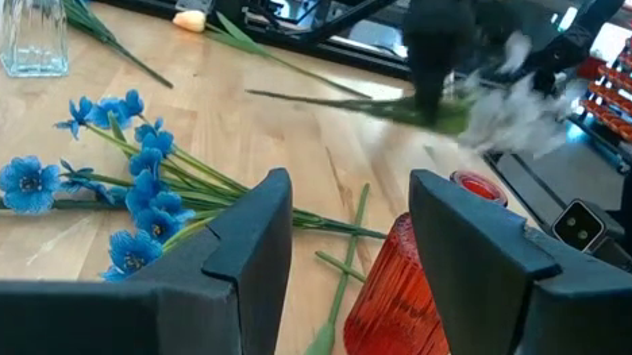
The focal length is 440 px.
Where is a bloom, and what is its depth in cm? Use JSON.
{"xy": [29, 182], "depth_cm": 27.0}
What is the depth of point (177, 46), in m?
0.621
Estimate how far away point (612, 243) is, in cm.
40.9
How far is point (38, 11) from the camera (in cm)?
40.1
